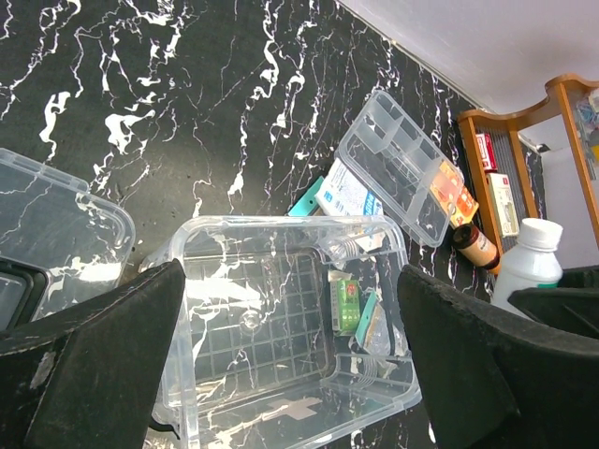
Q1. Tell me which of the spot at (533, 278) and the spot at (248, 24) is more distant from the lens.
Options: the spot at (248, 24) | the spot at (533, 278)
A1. the spot at (248, 24)

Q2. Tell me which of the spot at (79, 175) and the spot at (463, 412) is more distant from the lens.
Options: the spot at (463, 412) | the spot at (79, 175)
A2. the spot at (79, 175)

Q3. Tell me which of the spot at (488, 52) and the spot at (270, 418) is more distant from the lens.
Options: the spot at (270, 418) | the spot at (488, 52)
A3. the spot at (488, 52)

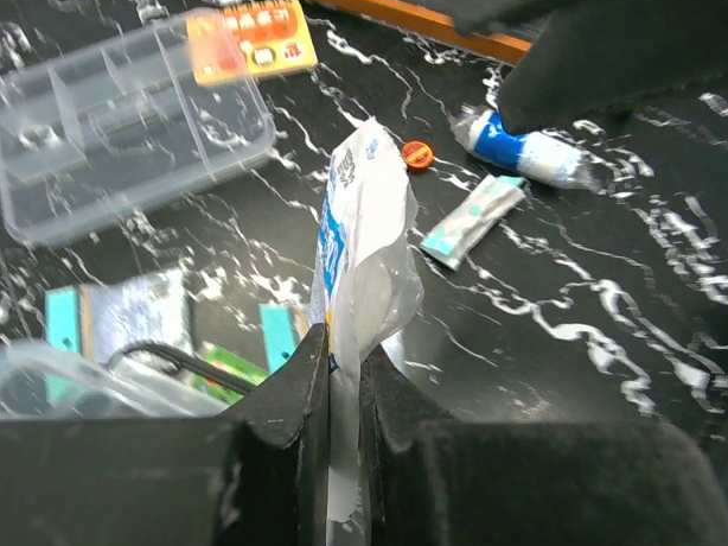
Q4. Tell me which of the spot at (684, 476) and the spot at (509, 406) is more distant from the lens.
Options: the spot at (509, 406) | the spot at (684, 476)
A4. the spot at (509, 406)

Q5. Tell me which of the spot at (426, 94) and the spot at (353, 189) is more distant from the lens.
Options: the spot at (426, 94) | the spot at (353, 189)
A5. the spot at (426, 94)

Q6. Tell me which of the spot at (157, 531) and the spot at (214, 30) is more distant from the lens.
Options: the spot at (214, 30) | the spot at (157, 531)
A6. the spot at (214, 30)

